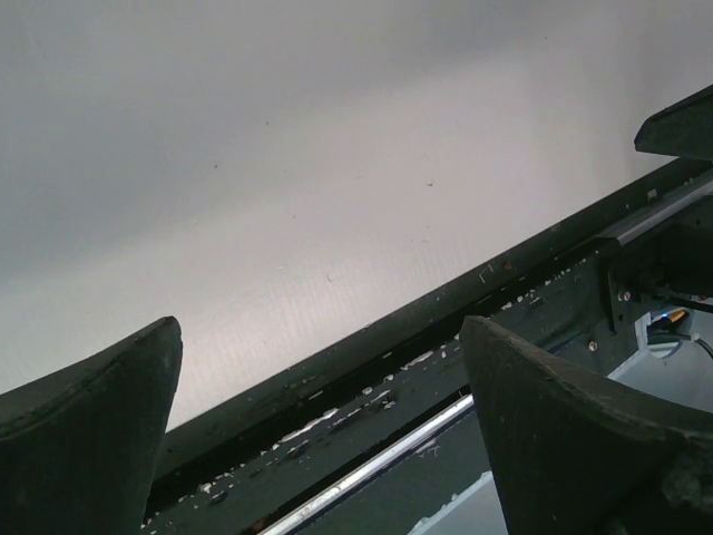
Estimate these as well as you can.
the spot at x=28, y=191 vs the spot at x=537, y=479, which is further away the spot at x=28, y=191
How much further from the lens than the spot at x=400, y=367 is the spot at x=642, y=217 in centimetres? ~13.9 centimeters
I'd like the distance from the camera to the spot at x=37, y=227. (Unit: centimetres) ~20.6 centimeters
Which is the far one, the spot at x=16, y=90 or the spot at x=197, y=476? the spot at x=197, y=476
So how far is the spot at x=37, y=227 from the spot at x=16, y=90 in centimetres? ~5.9 centimeters
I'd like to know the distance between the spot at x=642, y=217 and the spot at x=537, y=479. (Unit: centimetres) ~44.2 centimeters
